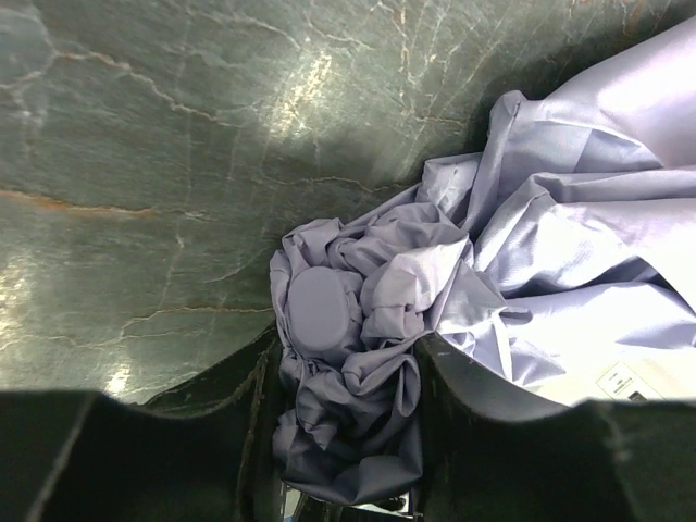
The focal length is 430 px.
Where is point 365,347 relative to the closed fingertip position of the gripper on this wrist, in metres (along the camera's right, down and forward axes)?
(0.005, 0.004, -0.033)

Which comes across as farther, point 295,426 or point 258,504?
point 295,426

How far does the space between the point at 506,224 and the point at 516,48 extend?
51 millimetres

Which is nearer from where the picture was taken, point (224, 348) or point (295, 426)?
point (295, 426)

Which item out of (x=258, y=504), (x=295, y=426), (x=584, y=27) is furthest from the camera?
(x=584, y=27)

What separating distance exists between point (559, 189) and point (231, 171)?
10.1 cm

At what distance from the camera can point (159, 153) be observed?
8.5 cm

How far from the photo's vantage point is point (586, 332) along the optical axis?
0.530 feet

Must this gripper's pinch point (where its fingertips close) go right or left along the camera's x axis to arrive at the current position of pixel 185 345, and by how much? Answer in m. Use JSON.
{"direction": "left", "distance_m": 0.050}

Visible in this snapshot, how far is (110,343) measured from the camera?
4.40 inches

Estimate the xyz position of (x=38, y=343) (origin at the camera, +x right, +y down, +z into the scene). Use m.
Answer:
(-0.074, 0.019, 0.099)

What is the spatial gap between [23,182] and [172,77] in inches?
1.26

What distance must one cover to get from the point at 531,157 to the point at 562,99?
0.019 meters

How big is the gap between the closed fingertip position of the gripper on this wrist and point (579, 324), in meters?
0.087

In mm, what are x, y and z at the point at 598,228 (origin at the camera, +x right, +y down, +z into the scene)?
(79, -11, 137)

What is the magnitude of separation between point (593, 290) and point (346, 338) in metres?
0.101

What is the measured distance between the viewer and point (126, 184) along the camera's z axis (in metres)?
0.085

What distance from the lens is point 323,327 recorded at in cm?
11.1

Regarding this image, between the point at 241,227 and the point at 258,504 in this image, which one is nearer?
the point at 258,504

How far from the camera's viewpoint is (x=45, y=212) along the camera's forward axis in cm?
8.0

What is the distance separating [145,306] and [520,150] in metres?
0.120

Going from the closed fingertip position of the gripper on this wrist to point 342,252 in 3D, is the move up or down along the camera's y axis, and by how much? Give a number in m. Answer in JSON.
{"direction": "up", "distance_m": 0.022}

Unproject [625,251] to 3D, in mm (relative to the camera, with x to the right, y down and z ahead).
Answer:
(92, -4, 143)

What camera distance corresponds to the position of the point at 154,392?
0.137 meters

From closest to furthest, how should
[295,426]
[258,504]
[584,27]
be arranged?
1. [258,504]
2. [295,426]
3. [584,27]

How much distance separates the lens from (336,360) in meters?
0.113

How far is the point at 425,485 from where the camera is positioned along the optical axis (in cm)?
9.0
